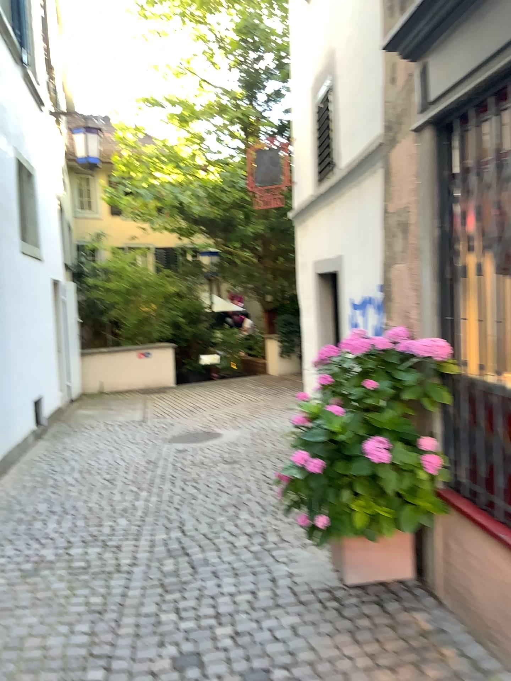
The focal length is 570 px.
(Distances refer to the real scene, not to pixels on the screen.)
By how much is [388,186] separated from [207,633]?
2632mm

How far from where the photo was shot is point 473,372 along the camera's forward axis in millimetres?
2588

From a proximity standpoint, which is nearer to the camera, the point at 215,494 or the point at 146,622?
the point at 146,622

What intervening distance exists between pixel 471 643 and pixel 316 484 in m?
0.92

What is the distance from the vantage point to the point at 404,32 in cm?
269

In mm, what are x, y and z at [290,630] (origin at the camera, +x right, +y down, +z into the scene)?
(163, 1359, 2596)

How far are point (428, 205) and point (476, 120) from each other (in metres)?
0.44

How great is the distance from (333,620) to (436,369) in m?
1.26

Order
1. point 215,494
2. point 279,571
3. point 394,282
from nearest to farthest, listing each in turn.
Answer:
1. point 279,571
2. point 394,282
3. point 215,494

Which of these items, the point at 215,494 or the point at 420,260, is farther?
the point at 215,494

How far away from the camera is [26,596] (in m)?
3.07

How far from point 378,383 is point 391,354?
0.52 feet

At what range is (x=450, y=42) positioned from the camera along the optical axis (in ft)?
8.03

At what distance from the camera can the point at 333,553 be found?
2.94m

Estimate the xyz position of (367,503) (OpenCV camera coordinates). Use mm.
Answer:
(521, 783, 2623)

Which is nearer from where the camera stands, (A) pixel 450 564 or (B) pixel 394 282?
(A) pixel 450 564

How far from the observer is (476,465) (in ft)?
8.38

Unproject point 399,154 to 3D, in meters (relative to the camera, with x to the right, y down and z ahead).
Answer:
(0.82, -1.02, 3.23)

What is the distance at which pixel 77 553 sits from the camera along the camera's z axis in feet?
12.0

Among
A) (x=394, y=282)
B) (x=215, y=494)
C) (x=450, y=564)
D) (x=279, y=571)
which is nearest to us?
(x=450, y=564)

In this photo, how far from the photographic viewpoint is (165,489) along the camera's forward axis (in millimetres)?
4996

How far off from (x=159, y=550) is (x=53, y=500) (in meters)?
1.59

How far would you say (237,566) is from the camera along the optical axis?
332 cm
